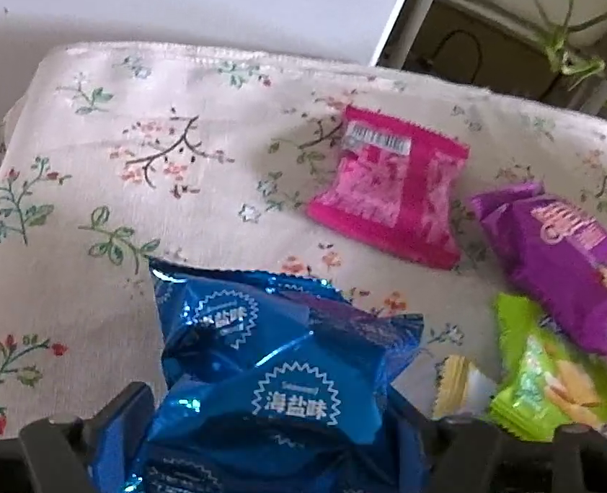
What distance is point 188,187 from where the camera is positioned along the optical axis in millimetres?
227

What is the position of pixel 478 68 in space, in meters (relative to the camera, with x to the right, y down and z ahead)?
(0.267, -0.270, 0.755)

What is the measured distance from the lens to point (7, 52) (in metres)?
0.355

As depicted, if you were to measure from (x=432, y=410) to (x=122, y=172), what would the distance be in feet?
0.529

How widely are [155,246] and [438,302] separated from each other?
121 millimetres

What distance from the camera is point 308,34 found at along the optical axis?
12.13 inches

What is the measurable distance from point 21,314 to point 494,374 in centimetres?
18.9

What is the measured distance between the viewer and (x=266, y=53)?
1.056 ft

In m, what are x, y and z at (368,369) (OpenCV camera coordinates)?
(0.015, 0.027, 0.117)

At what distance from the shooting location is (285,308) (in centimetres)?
12.4

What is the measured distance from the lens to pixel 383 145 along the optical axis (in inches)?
10.24

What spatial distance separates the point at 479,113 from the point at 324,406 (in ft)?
0.883

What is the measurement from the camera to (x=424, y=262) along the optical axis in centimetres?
23.4

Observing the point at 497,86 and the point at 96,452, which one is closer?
the point at 96,452

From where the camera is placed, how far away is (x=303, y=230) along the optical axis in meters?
0.229

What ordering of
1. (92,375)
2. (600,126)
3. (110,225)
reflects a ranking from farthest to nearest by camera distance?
1. (600,126)
2. (110,225)
3. (92,375)

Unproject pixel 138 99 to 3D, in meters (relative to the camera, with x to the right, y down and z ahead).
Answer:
(-0.081, -0.074, 0.251)

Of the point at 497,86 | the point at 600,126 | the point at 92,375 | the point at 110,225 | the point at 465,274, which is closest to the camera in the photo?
the point at 92,375

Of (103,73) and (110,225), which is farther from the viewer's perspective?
(103,73)

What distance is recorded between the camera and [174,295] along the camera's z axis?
0.418 feet

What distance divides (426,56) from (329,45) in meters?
0.522

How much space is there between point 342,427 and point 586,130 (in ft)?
1.149
